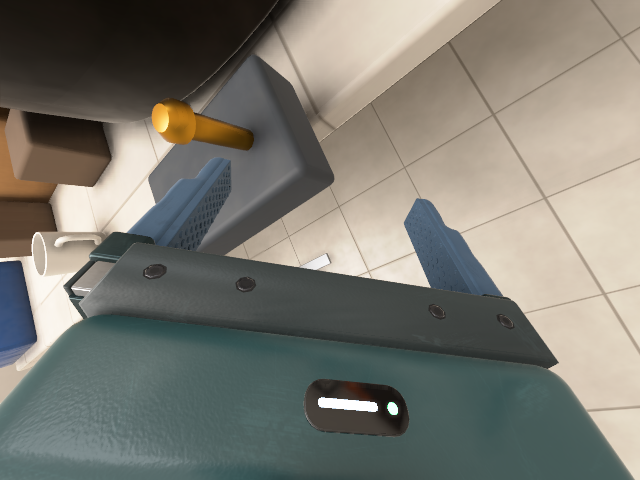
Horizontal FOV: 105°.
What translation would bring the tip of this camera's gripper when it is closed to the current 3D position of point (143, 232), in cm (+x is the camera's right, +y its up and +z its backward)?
(-6.1, -2.5, 6.8)

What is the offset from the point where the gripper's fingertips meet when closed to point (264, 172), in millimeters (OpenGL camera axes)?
(-49, 28, -54)

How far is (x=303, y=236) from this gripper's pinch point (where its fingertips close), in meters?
1.011

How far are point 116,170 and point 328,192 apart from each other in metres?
0.732

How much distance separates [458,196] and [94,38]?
0.913m

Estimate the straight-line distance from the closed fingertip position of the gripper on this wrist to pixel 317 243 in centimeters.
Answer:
97.3

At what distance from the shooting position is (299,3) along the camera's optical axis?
0.923 ft

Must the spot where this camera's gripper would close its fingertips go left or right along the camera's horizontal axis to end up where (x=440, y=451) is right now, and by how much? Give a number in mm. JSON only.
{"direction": "right", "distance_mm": 17}

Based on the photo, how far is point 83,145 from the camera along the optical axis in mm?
487

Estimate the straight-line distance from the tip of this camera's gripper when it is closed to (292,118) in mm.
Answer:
98

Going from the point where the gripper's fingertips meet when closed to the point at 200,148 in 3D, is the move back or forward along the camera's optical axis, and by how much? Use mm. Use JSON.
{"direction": "forward", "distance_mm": 92}

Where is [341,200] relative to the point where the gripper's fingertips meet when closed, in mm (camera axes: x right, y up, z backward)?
(89, 141, -902)

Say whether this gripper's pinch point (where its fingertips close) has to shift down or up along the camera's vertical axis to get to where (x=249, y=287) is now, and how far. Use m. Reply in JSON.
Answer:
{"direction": "down", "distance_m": 0.039}

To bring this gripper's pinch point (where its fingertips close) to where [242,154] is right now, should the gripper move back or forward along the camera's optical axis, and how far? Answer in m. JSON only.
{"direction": "forward", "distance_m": 0.065}

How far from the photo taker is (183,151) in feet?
0.841

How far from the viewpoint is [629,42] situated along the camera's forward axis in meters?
0.631

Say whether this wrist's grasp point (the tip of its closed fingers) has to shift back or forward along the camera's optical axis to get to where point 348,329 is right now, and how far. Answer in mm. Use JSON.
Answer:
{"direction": "back", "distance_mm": 94}

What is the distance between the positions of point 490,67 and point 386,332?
3.448 feet

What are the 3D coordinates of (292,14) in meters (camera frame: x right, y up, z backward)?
(-0.032, 0.262, -0.287)

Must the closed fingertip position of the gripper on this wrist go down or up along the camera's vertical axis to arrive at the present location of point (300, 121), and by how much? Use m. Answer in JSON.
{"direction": "up", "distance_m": 0.078}
